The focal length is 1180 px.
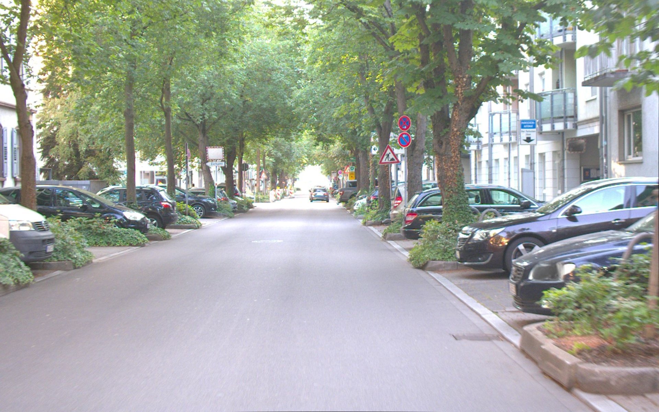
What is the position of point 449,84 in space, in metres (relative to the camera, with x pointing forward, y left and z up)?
(21.85, -2.27, 2.16)

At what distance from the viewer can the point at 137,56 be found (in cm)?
3270

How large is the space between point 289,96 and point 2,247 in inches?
1944

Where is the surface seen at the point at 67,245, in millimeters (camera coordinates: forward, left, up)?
(22454, 4954, -821)

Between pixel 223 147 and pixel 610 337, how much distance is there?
53409 mm

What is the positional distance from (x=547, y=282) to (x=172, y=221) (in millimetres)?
29360

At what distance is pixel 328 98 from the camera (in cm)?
5833

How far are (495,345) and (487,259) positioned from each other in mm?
6868

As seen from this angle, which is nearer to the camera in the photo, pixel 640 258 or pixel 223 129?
pixel 640 258

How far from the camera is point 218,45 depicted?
129ft

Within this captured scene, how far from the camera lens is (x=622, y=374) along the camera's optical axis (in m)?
8.34

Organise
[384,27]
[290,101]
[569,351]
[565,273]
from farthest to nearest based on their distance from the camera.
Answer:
[290,101]
[384,27]
[565,273]
[569,351]

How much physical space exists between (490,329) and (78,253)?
38.9ft

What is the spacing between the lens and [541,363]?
10.3 meters

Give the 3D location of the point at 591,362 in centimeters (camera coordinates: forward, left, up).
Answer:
(901, -202, -122)

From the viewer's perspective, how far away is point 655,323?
28.4ft

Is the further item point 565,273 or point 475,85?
point 475,85

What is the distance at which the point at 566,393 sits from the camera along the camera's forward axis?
8.82m

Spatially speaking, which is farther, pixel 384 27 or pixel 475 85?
pixel 384 27

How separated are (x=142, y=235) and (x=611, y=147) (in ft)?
46.2

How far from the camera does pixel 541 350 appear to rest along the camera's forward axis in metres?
10.3

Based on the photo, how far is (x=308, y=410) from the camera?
8.06 metres

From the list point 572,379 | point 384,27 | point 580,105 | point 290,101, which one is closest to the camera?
point 572,379
